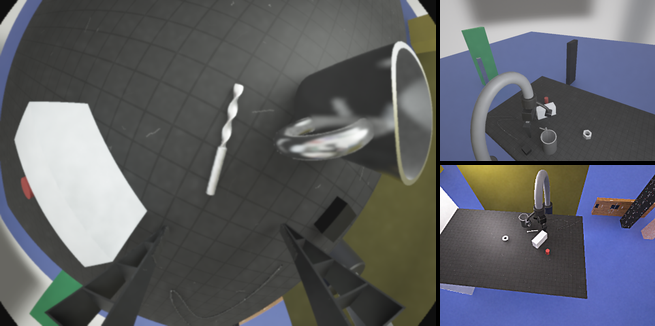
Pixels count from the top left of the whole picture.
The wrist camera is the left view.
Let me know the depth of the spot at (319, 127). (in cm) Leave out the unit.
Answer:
8.5
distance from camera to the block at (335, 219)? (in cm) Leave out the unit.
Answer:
11.7
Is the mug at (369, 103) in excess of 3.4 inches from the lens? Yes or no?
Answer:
No
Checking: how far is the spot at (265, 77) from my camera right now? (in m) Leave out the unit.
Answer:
0.105
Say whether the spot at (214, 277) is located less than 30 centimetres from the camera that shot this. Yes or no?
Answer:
Yes
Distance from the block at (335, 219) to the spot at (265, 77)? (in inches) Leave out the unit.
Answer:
5.6
